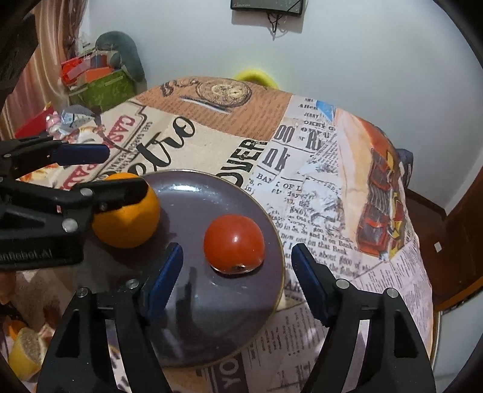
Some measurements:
Would moving the orange located at (126, 227) a bit to the left, as the camera sees it, bring it sideways closer to the red tomato located at (234, 245)? no
If you edit the photo so the orange located at (126, 227) and the red tomato located at (234, 245) trade places, would the red tomato located at (234, 245) then be on the right or left of the orange located at (126, 227)? left
